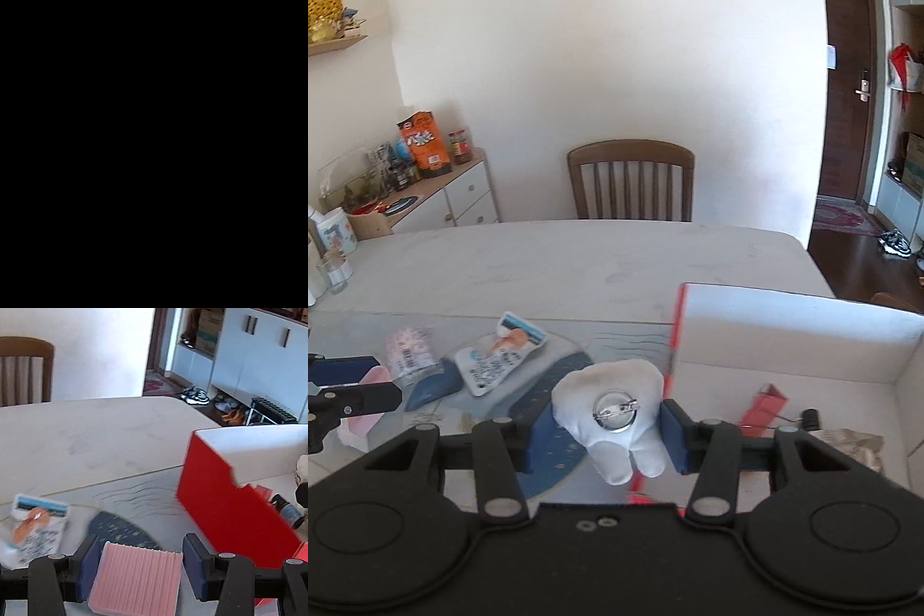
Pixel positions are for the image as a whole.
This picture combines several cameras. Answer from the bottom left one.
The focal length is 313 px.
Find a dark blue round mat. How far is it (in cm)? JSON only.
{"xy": [120, 529], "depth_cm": 39.3}
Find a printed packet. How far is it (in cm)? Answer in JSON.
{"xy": [39, 529], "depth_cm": 35.3}
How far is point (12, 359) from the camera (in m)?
1.110
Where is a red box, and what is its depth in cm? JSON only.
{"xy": [227, 506], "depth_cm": 35.1}
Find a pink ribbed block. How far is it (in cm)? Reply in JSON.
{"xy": [135, 583], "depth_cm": 14.2}
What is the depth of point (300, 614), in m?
0.062
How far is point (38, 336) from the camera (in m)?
1.154
